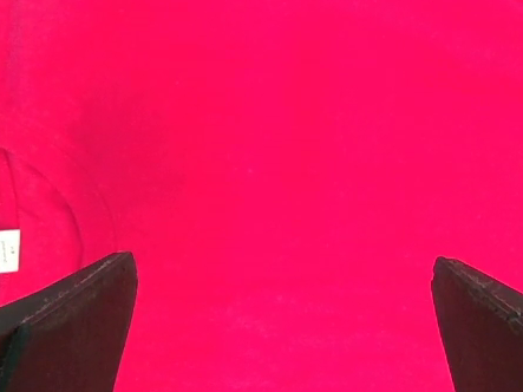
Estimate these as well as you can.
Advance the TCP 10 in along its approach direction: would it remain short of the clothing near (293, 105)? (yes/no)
no
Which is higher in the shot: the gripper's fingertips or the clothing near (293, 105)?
the clothing near (293, 105)
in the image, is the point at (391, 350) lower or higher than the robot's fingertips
lower
